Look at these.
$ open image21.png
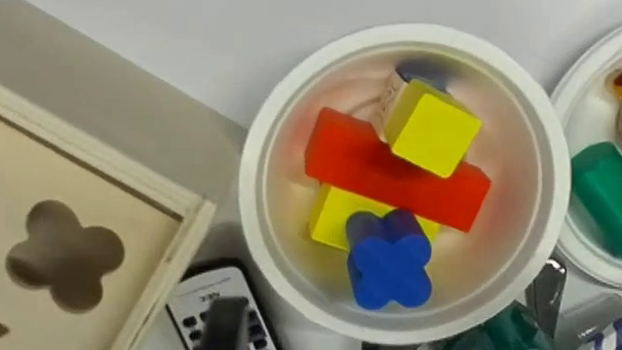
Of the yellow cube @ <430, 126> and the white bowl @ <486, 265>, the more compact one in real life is the yellow cube.
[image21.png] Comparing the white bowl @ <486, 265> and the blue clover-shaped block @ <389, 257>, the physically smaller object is the blue clover-shaped block.
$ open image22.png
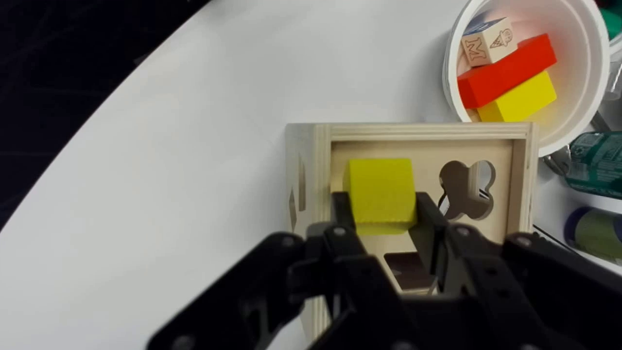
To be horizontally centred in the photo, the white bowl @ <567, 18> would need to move left.
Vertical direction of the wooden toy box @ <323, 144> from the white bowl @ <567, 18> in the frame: down
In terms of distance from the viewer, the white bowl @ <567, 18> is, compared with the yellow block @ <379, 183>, farther.
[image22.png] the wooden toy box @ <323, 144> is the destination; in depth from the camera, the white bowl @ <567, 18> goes closer
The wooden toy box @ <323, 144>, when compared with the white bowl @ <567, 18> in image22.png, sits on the left.
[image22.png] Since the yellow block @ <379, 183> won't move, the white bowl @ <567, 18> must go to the left in the image to meet it.
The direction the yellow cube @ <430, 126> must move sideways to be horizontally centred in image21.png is left.
